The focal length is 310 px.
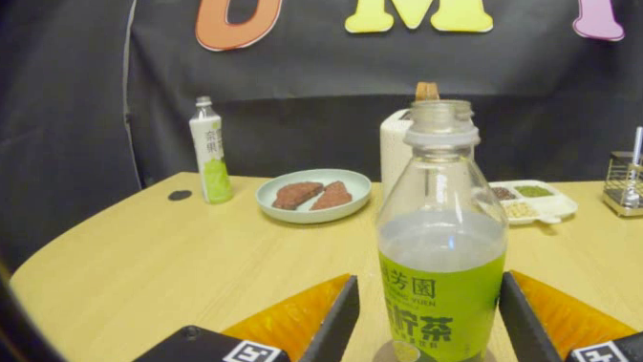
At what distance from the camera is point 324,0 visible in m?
0.624

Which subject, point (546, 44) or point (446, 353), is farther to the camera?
point (546, 44)

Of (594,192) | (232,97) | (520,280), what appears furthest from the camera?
(232,97)

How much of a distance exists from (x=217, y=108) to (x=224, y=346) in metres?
0.782

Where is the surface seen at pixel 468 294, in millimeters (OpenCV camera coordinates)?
(59, 59, 115)

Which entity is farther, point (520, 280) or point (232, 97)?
point (232, 97)

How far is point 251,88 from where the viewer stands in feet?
2.400

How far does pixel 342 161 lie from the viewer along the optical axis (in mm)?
715

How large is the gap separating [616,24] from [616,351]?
861mm

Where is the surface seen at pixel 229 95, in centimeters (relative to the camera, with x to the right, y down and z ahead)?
(-25.6, -24.1, 75.3)

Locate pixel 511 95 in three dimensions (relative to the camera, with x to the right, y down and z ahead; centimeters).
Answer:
(40.2, -21.7, 55.0)

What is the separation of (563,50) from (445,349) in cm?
73.2

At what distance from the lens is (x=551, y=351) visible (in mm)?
64

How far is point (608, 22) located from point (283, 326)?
89.1cm

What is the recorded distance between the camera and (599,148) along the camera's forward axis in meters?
0.506

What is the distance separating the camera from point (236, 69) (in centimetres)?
73.0

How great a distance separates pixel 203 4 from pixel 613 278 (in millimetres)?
1101

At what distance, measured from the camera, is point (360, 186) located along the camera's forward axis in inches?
22.48

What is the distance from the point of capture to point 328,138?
2.326 ft

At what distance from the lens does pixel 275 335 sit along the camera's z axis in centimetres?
10.4

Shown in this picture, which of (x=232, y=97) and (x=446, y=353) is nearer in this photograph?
(x=446, y=353)

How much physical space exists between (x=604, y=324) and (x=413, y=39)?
0.681 metres

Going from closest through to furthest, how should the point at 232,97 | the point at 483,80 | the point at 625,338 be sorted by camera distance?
the point at 625,338
the point at 483,80
the point at 232,97
